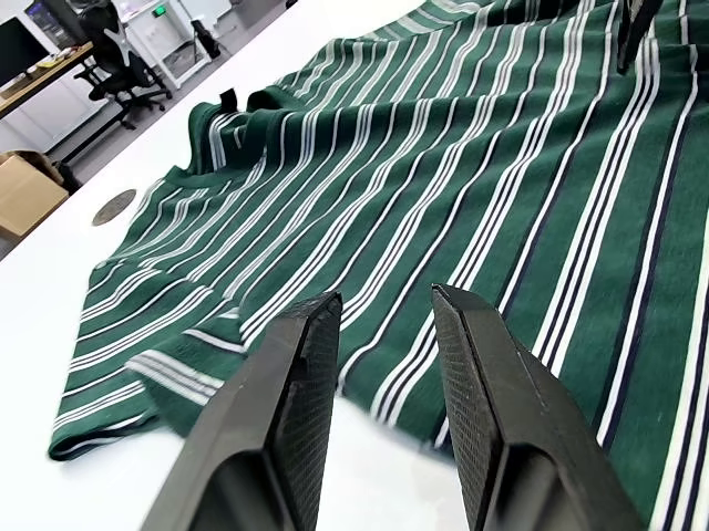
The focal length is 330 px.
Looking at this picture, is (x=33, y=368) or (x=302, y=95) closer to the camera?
(x=33, y=368)

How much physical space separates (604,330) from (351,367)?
106mm

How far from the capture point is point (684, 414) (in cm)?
10.9

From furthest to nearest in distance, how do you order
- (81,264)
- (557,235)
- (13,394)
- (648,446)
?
(81,264) → (13,394) → (557,235) → (648,446)

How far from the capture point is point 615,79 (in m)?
0.220

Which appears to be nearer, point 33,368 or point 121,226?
point 33,368

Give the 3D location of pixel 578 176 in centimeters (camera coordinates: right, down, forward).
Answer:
(11.8, -5.9, 18.5)

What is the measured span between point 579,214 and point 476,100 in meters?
0.140

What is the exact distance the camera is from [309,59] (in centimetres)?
45.6

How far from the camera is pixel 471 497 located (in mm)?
65

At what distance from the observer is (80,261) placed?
361mm

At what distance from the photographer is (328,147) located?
31.3 cm

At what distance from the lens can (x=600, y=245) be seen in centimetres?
15.7

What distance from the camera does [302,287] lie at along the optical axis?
0.214 m

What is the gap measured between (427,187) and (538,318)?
0.119 meters

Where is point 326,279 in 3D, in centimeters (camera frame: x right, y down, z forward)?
(-2.4, -0.3, 21.1)

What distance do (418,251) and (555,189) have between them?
0.267 ft
